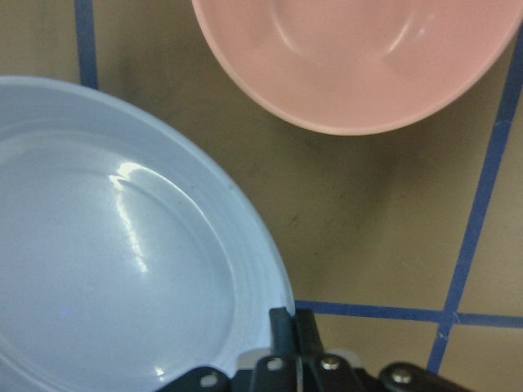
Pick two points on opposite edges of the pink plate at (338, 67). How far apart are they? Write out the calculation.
True size ≈ 11.3 cm
Opposite edges: (223, 67), (489, 67)
Apparent size = 489 - 223 = 266 px
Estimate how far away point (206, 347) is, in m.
0.184
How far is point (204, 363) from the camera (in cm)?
19.0
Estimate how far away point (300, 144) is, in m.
0.226
